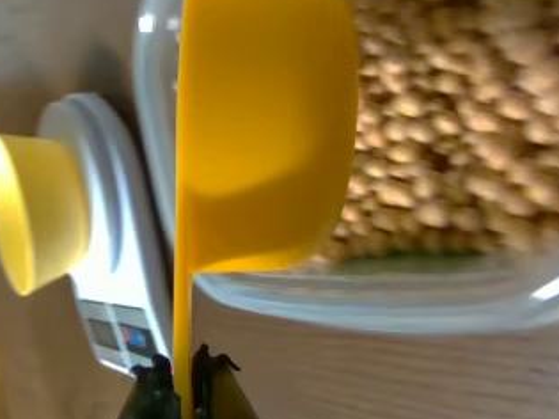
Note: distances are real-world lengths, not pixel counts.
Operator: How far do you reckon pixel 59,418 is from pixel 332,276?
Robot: Roughly 0.662m in a straight line.
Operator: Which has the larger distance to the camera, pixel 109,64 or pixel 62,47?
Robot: Probably pixel 62,47.
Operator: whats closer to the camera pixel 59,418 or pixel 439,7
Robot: Pixel 439,7 is closest.
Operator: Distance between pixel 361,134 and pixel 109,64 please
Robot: About 0.290m.
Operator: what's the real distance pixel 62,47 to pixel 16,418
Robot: Just about 0.763m.
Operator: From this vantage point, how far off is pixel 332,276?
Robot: Roughly 0.166m.
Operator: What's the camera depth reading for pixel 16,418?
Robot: It's about 0.959m away.
